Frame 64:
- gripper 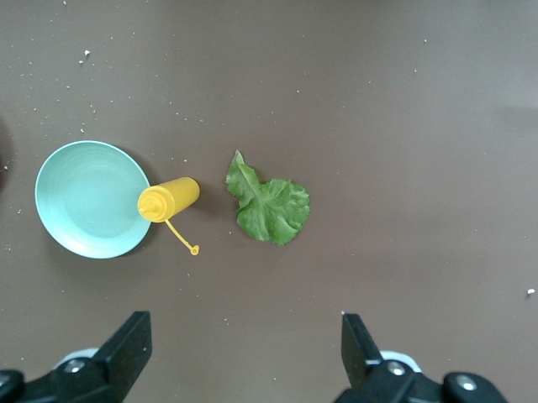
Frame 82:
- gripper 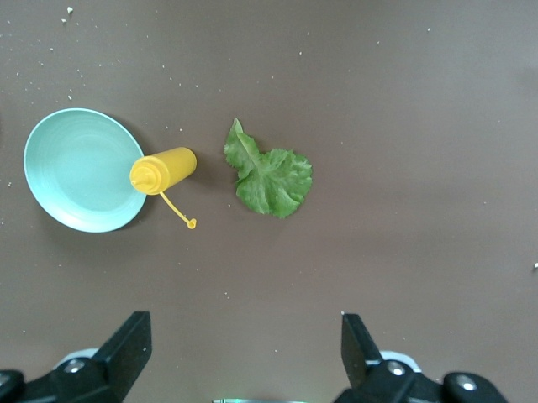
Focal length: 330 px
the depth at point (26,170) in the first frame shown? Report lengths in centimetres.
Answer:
55.4 cm.
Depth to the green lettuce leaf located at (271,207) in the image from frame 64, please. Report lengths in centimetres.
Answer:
54.3 cm.
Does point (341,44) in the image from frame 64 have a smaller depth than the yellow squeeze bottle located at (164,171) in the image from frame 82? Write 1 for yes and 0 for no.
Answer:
0
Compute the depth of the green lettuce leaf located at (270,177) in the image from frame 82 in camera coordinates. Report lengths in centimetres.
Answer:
51.8 cm.
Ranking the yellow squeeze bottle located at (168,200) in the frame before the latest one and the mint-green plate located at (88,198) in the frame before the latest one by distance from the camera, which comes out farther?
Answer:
The mint-green plate.
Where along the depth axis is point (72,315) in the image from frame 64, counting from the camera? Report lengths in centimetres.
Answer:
60.3 cm.
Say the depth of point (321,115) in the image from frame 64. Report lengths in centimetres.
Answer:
52.5 cm.
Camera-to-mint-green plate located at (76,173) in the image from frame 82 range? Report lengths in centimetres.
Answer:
53.2 cm.
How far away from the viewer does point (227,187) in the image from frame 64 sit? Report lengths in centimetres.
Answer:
54.9 cm.
